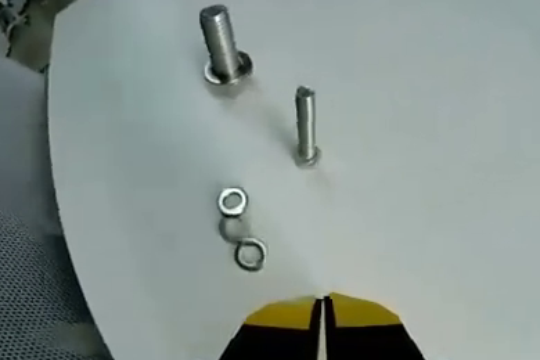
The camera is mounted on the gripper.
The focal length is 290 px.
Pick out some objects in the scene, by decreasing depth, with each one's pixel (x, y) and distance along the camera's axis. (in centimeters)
1. silver metal bolt: [226, 65], 18.8 cm
2. silver metal bolt: [308, 154], 17.5 cm
3. silver metal nut: [226, 209], 16.6 cm
4. silver metal nut: [254, 245], 15.8 cm

